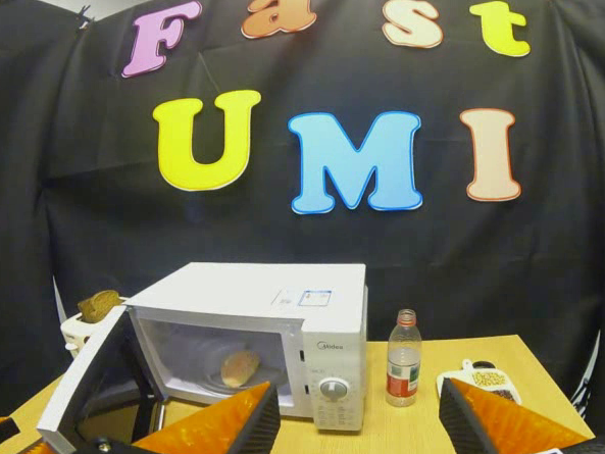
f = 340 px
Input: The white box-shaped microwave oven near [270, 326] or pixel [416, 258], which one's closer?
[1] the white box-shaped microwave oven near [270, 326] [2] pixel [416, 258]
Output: 1
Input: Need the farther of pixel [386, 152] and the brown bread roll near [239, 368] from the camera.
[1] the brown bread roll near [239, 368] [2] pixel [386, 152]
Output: 2
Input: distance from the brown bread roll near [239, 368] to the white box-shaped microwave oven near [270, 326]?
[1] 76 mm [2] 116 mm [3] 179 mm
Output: 3
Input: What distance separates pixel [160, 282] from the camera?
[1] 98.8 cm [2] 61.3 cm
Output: 2
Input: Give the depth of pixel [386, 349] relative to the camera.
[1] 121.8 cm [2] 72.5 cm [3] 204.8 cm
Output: 2
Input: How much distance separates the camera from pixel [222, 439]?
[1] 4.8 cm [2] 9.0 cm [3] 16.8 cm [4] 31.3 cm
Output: 2
